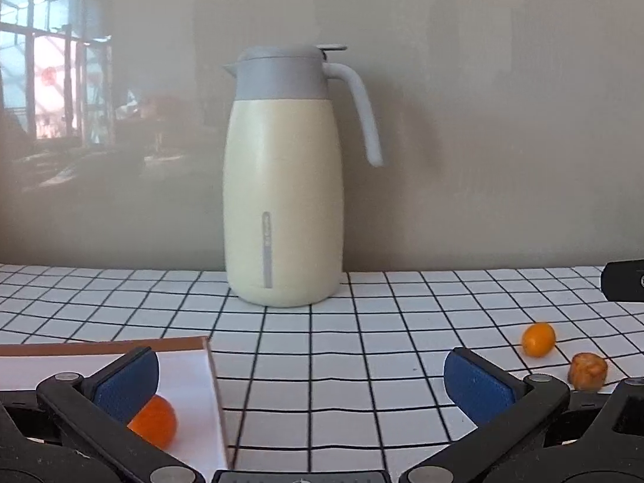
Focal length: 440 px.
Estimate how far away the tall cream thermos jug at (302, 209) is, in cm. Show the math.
Actual span ≈ 26.5 cm
Edge pixels: (302, 46), (302, 305)
Apparent span = 305 - 46 = 259 px
Depth = focal length * actual span / apparent span = 440 * 26.5 / 259 = 45.0 cm
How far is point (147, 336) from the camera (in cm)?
39.9
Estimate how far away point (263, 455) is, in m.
0.256
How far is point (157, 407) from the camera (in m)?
0.249
